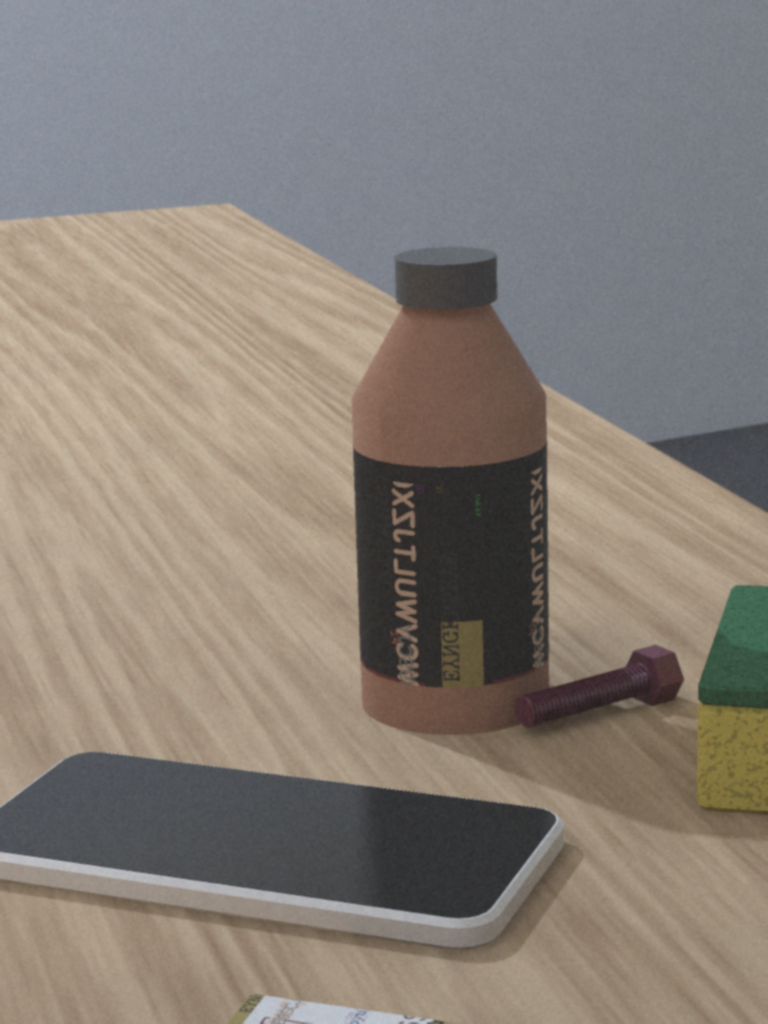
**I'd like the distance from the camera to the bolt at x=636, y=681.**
69 cm

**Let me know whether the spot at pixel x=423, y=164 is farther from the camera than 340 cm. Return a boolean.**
true

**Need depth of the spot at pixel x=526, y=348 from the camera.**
448 cm

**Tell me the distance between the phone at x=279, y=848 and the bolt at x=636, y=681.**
15 cm

